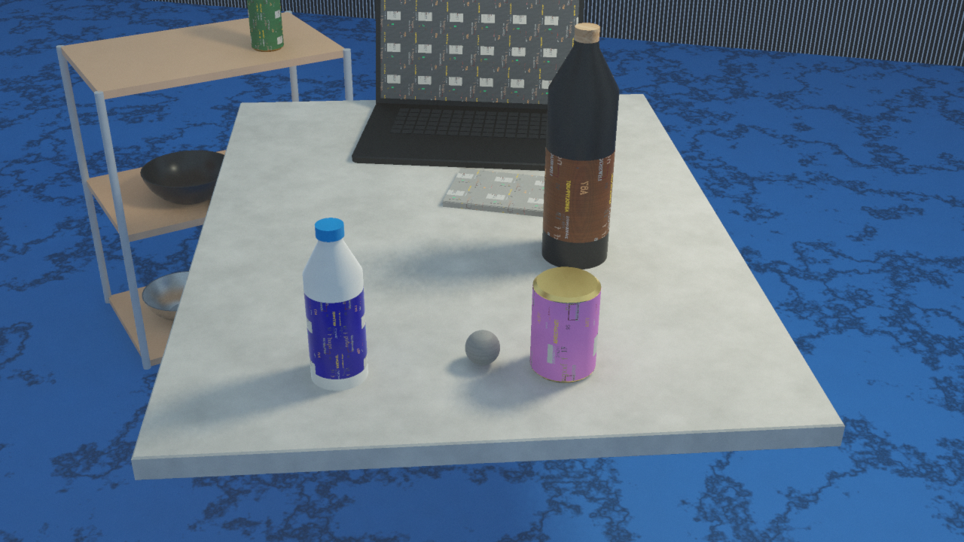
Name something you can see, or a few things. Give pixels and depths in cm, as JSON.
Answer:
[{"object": "can", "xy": [565, 324], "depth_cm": 114.7}, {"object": "bottle", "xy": [580, 156], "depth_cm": 133.0}]

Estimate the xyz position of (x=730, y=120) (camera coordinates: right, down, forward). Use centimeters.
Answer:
(82.2, -49.8, 357.2)

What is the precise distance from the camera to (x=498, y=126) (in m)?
1.81

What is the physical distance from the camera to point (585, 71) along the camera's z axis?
129.4 cm

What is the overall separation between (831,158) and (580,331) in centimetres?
239.6

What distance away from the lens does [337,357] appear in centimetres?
115.2

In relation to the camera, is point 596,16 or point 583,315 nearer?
point 583,315

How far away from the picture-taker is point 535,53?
185.2 cm

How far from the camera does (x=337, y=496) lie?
6.428 ft

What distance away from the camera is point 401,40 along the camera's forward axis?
6.113 ft

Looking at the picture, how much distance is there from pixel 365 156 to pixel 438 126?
0.540 feet

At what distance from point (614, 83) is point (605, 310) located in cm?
27.8

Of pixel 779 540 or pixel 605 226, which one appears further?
pixel 779 540

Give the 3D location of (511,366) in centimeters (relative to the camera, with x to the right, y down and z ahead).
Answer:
(3.4, 10.8, 121.7)

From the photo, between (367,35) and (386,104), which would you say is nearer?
(386,104)

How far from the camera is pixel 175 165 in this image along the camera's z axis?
2354 mm

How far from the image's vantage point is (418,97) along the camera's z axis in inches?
74.38

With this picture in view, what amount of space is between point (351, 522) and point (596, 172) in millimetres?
877
